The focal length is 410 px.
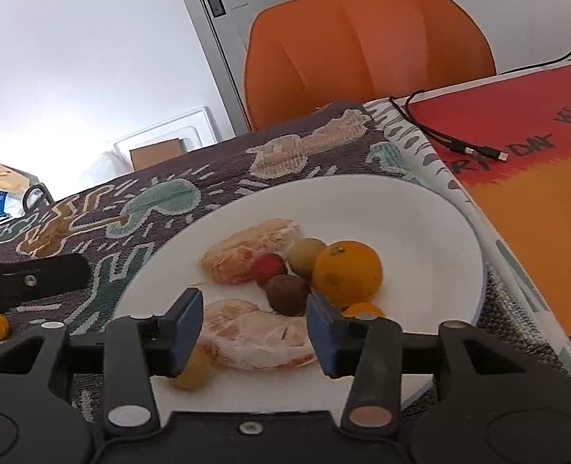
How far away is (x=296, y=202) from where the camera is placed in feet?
0.955

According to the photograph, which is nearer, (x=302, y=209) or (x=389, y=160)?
(x=302, y=209)

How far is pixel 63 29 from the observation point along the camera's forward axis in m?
1.429

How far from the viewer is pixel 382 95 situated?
74.8 centimetres

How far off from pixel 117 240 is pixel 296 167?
197 millimetres

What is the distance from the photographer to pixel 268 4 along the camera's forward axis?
57.98 inches

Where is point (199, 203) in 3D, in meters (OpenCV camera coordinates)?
(-0.086, -0.029, 0.405)

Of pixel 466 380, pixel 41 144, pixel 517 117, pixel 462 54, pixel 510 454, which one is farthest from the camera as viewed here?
pixel 41 144

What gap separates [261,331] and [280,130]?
0.359m

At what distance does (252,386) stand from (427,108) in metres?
0.393

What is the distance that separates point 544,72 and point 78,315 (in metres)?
0.616

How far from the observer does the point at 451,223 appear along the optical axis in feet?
0.685

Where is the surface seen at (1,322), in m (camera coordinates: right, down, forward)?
(-0.250, 0.087, 0.297)

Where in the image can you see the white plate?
[405,211]

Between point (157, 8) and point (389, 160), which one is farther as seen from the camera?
point (157, 8)

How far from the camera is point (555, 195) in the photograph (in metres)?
0.260

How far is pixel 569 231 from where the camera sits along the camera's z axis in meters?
0.227

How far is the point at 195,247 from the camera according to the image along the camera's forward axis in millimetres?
282
